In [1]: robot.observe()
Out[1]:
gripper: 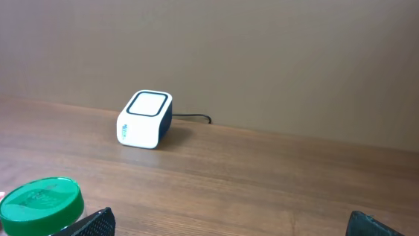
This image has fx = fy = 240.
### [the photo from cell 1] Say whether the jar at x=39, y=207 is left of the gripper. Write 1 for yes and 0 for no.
1

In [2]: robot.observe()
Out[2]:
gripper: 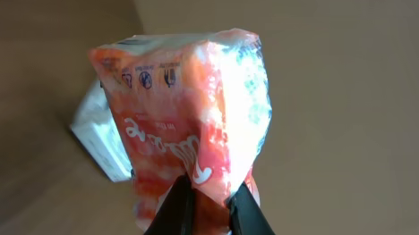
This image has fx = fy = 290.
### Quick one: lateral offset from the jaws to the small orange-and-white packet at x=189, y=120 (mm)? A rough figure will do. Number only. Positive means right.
-6

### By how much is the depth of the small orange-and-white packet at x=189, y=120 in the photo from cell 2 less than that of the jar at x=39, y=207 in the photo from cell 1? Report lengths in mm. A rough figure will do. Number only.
145

